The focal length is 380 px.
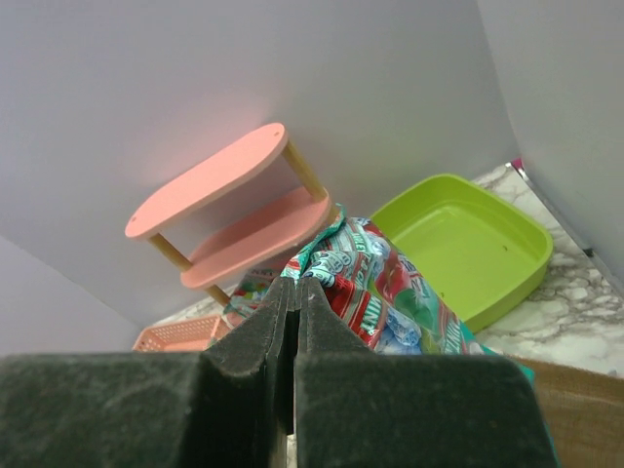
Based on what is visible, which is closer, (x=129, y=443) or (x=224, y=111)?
(x=129, y=443)

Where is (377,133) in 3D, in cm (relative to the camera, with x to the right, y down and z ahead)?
(13.6, -22.2, 82.6)

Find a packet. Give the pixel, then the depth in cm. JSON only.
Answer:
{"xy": [376, 288], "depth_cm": 17.7}

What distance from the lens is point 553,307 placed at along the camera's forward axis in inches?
23.44

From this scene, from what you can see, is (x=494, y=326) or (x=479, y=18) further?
(x=479, y=18)

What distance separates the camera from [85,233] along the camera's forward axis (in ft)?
3.209

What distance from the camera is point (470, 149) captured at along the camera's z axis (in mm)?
858

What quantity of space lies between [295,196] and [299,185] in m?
0.040

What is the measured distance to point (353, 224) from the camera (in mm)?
199

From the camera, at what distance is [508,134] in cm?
83.6

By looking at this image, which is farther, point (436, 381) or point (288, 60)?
point (288, 60)

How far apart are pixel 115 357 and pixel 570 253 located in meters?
0.758

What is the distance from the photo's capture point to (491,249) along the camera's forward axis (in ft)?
2.387

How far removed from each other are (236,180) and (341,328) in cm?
60.2

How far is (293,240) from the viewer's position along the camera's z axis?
2.473ft

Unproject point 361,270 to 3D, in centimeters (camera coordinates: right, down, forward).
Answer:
(2.1, 1.6, 17.4)

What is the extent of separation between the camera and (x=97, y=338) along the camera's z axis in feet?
3.557

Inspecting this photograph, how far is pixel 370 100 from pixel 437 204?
0.275 metres
